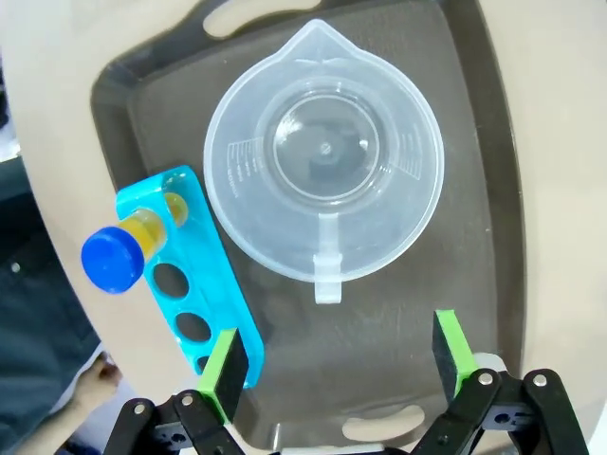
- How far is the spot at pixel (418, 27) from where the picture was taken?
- 20.5 cm
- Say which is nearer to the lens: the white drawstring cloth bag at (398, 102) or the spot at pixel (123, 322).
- The camera can't see the white drawstring cloth bag from here.
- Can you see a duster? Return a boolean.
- false
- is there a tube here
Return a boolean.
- true
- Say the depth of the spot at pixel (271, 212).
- 17.3 cm
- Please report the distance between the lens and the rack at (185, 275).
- 21.2 cm
